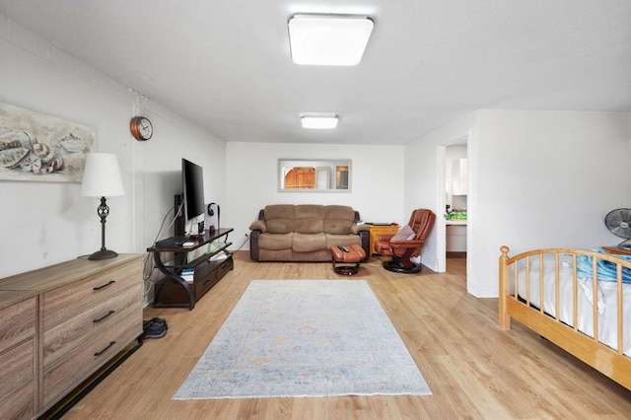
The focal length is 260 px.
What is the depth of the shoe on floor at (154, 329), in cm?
223.0
